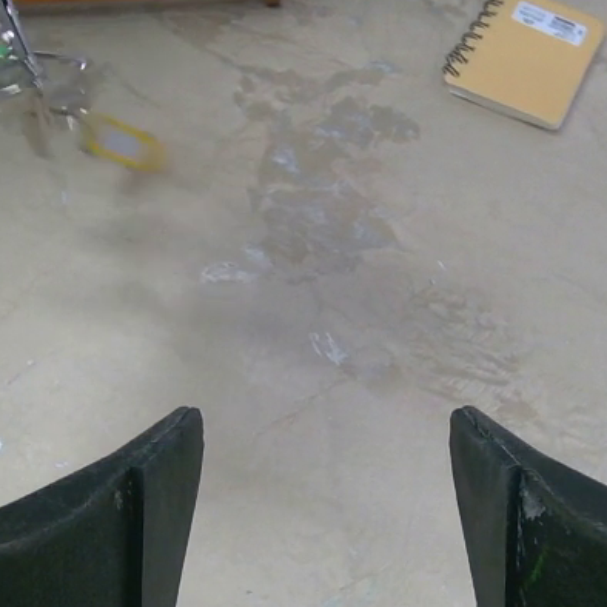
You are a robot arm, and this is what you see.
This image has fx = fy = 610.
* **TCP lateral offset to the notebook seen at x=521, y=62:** right by 12.9 cm
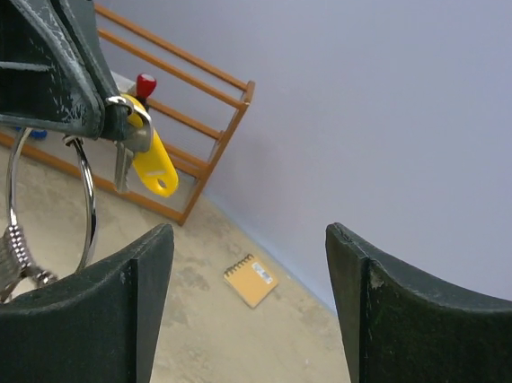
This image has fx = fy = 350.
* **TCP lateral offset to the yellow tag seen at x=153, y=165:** left by 4.3 cm
